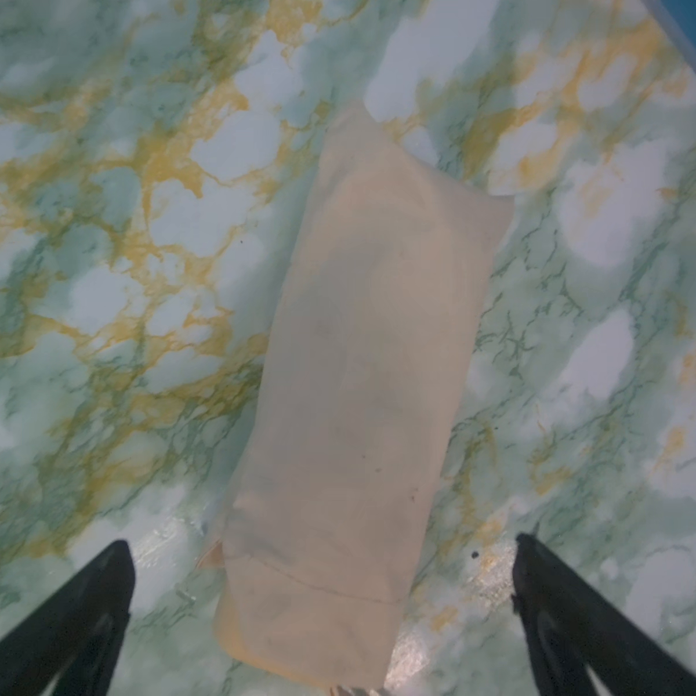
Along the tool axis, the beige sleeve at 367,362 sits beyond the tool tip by 5 centimeters.
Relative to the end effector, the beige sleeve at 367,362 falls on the right.
